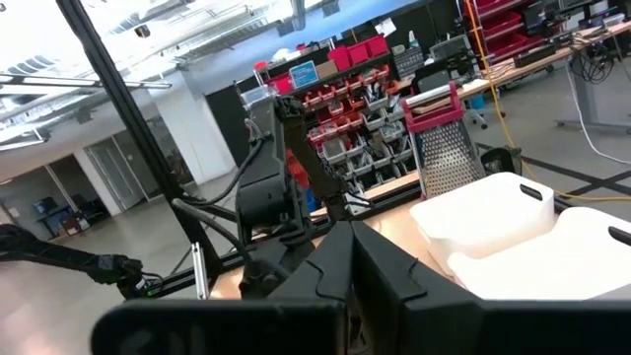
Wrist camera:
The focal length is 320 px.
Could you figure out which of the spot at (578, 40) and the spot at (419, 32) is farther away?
The spot at (419, 32)

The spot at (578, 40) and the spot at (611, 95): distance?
1.38m

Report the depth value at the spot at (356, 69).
2.26m

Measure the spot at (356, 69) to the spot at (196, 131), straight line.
3.64m

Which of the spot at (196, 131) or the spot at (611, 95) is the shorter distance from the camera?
The spot at (611, 95)

